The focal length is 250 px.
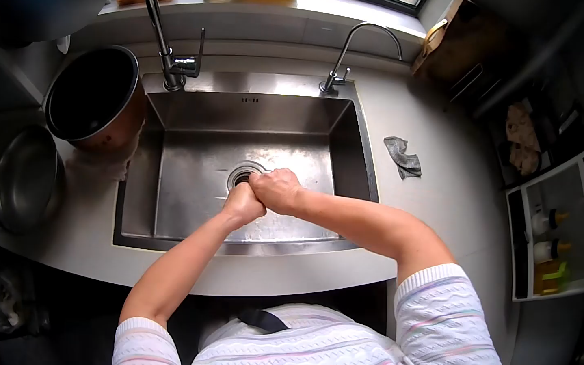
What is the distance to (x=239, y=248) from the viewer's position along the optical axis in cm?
52.2

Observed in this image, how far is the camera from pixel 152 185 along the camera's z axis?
613mm

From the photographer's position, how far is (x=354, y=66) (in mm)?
650

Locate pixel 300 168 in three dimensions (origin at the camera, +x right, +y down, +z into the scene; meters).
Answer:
(0.025, -0.041, 0.747)

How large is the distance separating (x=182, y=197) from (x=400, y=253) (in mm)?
558

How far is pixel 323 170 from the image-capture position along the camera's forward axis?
0.760 meters

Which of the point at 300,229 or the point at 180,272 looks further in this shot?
the point at 300,229

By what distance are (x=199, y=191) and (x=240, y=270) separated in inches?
11.25

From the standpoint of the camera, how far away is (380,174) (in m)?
0.587

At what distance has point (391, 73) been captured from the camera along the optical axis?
66.1 centimetres

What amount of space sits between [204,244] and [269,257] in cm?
17.0

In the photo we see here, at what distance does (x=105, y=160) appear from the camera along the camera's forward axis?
0.440m

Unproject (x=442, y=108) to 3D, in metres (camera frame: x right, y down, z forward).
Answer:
(0.512, -0.229, 0.700)

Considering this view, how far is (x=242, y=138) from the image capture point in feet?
2.446

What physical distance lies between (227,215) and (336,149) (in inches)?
17.09

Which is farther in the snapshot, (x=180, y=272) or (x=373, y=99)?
(x=373, y=99)

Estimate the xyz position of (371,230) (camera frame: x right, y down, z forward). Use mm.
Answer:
(108, 66, 324)

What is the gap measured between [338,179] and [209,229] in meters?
0.451

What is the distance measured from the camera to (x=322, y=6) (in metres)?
0.515

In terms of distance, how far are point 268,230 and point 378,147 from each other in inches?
14.31
